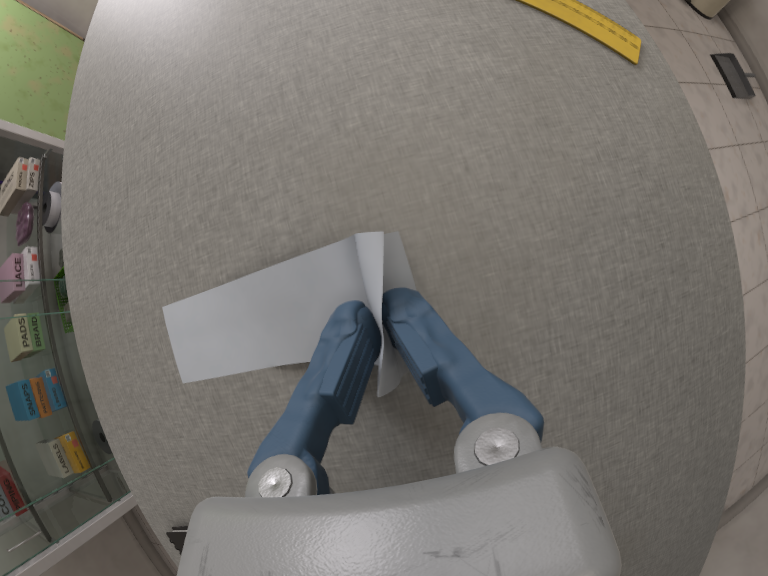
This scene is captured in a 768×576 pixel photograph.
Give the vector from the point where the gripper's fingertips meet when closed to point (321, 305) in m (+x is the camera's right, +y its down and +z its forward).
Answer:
(-0.028, -0.003, 0.032)

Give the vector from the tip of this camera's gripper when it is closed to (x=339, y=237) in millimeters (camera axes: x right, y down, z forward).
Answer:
(-23, -38, 54)

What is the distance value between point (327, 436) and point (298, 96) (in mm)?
190

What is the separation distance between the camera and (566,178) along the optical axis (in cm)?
16.0

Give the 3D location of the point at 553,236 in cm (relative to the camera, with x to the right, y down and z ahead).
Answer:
(9.2, -2.8, 16.2)

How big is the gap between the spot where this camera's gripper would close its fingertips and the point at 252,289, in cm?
9.0

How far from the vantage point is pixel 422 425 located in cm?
17.4

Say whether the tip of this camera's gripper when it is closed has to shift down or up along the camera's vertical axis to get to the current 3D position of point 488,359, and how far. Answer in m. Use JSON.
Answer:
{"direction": "down", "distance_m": 0.028}

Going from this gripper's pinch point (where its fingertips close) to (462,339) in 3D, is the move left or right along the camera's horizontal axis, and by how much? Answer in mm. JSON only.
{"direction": "right", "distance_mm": 43}

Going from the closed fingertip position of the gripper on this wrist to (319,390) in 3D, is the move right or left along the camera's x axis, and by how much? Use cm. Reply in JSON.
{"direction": "left", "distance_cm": 1.7}

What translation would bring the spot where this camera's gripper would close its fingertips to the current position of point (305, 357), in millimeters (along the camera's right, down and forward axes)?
(-41, 27, 50)

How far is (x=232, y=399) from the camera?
0.188 metres

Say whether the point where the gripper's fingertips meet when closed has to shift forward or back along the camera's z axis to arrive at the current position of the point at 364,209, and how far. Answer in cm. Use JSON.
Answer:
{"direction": "forward", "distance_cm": 5.2}

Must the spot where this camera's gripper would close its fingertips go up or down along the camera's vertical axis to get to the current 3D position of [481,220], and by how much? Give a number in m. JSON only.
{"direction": "up", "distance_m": 0.047}

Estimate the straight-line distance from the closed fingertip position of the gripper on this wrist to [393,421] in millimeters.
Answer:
84

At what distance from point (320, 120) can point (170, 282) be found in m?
0.145

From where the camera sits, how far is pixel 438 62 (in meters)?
0.166

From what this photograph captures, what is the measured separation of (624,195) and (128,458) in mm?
434

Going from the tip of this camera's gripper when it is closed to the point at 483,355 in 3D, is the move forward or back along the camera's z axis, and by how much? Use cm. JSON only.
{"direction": "forward", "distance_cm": 4.6}

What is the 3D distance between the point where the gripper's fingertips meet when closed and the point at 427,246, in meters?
0.063
